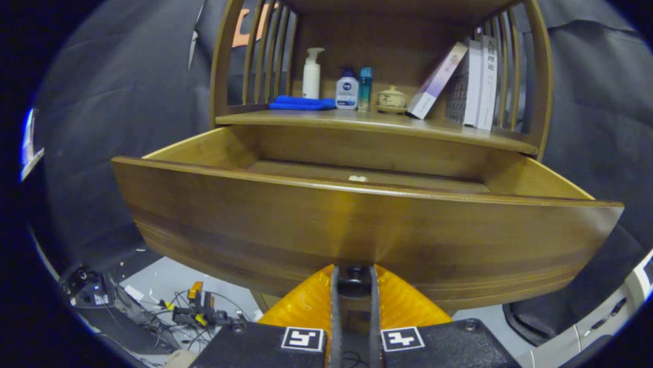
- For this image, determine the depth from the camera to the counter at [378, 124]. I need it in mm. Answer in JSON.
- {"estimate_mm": 297}
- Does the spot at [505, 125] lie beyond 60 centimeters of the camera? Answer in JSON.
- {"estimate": false}
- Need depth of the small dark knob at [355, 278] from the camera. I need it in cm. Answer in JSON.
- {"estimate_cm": 12.8}
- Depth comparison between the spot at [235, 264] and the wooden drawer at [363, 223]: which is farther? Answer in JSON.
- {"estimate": "spot at [235, 264]"}
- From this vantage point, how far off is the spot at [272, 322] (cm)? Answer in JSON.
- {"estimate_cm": 8.2}
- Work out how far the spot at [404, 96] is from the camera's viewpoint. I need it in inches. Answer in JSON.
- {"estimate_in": 19.7}
